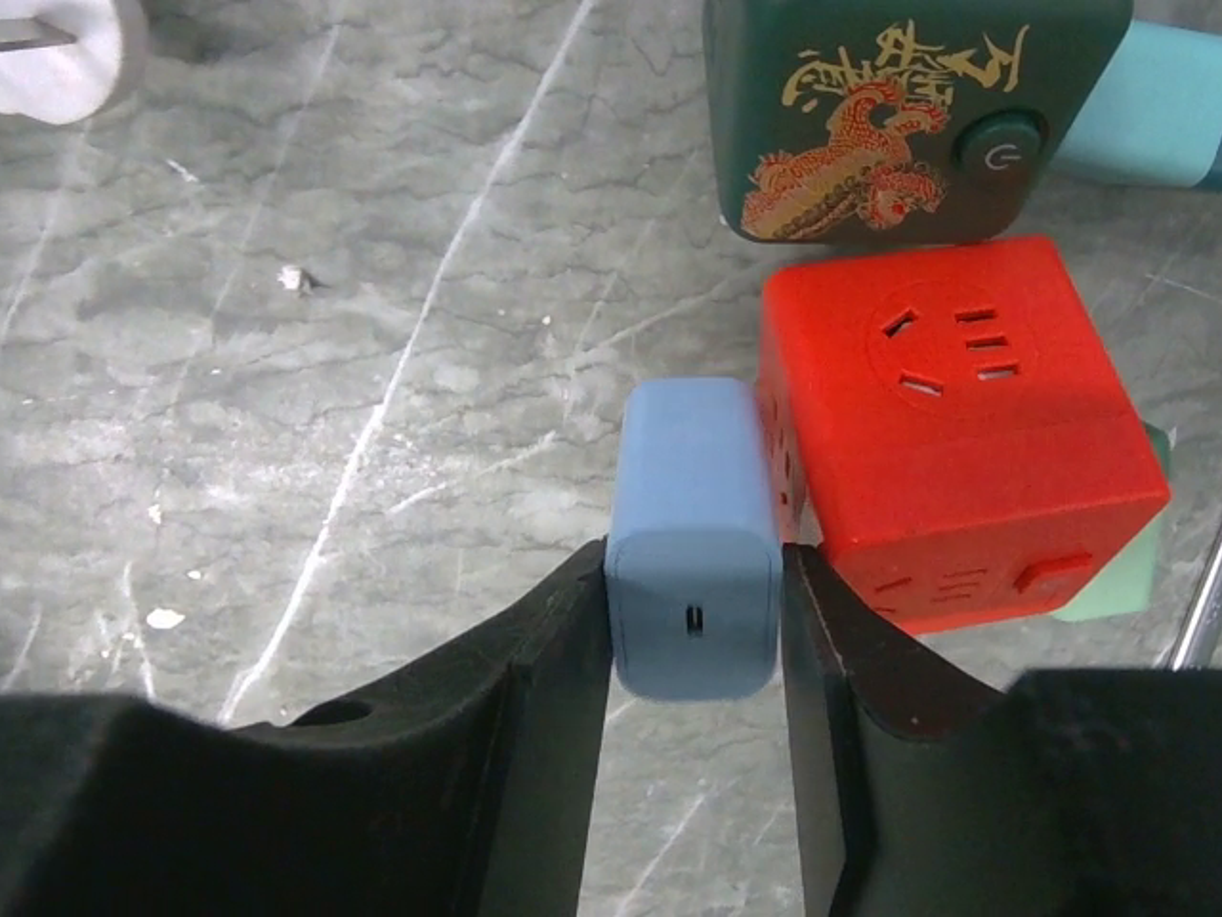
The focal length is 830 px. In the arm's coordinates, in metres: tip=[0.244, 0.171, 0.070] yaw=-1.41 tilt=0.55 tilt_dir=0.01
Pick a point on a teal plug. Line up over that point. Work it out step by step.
Teal plug: at (1180, 119)
Going straight down, the gripper lands at: (701, 558)
Gap right in the image: about 0.093 m
Gap up in the image: about 0.075 m
Image right, in the arm's axes = (cos(yaw), sin(yaw)) = (cos(-1.41), sin(-1.41)) = (0.160, -0.987)
Image up, in the arm's axes = (-sin(yaw), cos(yaw)) = (0.987, 0.160)
Move = gap right * image right + gap up * image up = 0.093 * (0.160, -0.987) + 0.075 * (0.987, 0.160) = (0.089, -0.080) m
Target = tip + move = (0.244, 0.171) + (0.089, -0.080) = (0.333, 0.091) m
Distance to move = sqrt(0.089^2 + (-0.080)^2) = 0.120 m
Lined up already (within 0.02 m)? 0.120 >= 0.02, so no
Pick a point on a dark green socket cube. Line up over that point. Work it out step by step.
Dark green socket cube: at (894, 106)
Going straight down, the gripper lands at: (701, 558)
Gap right in the image: about 0.031 m
Gap up in the image: about 0.075 m
Image right, in the arm's axes = (cos(yaw), sin(yaw)) = (cos(-1.41), sin(-1.41)) = (0.160, -0.987)
Image up, in the arm's axes = (-sin(yaw), cos(yaw)) = (0.987, 0.160)
Move = gap right * image right + gap up * image up = 0.031 * (0.160, -0.987) + 0.075 * (0.987, 0.160) = (0.079, -0.019) m
Target = tip + move = (0.244, 0.171) + (0.079, -0.019) = (0.323, 0.152) m
Distance to move = sqrt(0.079^2 + (-0.019)^2) = 0.081 m
Lined up already (within 0.02 m)? 0.081 >= 0.02, so no
